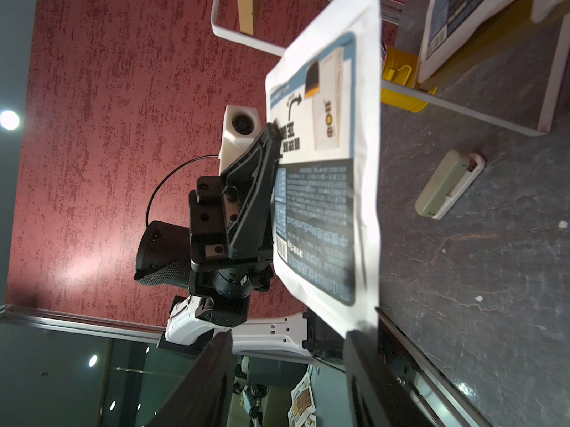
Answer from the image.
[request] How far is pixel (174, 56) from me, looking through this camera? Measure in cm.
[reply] Its depth is about 65 centimetres.
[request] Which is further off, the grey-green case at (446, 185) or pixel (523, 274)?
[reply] I'd go with the grey-green case at (446, 185).
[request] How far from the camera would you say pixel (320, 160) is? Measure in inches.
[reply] Roughly 4 inches.
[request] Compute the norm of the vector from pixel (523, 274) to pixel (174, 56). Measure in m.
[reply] Looks like 0.83 metres.
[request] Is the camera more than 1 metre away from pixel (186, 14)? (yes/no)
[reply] No
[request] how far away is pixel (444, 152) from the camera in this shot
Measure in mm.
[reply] The camera is 402 millimetres from pixel (444, 152).
